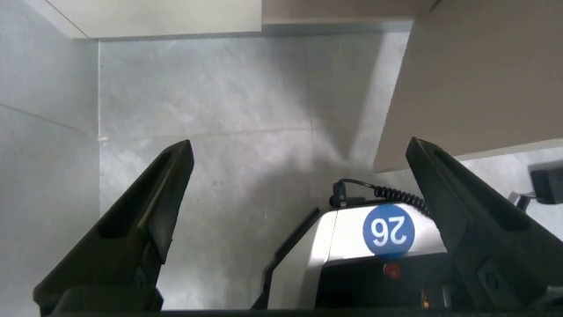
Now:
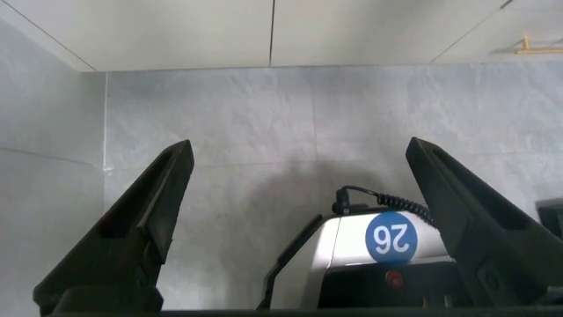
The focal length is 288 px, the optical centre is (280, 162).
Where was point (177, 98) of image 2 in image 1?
[170, 67]
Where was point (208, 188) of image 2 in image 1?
[203, 157]
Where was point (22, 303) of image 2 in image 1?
[19, 258]
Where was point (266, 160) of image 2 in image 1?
[261, 128]
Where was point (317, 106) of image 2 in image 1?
[310, 75]
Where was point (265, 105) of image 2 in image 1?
[258, 74]
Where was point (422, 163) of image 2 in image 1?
on the gripper
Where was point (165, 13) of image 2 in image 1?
out of view
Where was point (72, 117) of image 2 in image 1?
[65, 82]
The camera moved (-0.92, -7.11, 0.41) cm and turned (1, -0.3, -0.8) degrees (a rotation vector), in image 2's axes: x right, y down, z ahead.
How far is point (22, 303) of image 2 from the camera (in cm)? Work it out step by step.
Same point in image 1: (19, 258)
Lens distortion: small
With the camera's turn undone = (19, 258) rotated by (-1, 0.3, 0.8) degrees = (19, 259)
Parallax in y = 259 - 303 = -44 px
Pixels from centre = 259 - 162 = 97 px
Depth = (focal length × move down - pixels from centre × move ahead) / parallax = (288 × (-7.11) - 97 × 0.41) / (-44) = (-2047.68 - 39.77) / (-44) = -2087.45 / (-44) = 47.4 cm
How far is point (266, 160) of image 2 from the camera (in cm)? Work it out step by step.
Same point in image 1: (261, 128)
Lens distortion: small
With the camera's turn undone = (261, 128) rotated by (-1, 0.3, 0.8) degrees = (263, 133)
Parallax in y = 133 - 160 = -27 px
Pixels from centre = 133 - 162 = -29 px
Depth = (focal length × move down - pixels from centre × move ahead) / parallax = (288 × (-7.11) - (-29) × 0.41) / (-27) = (-2047.68 - (-11.89)) / (-27) = -2035.79 / (-27) = 75.4 cm
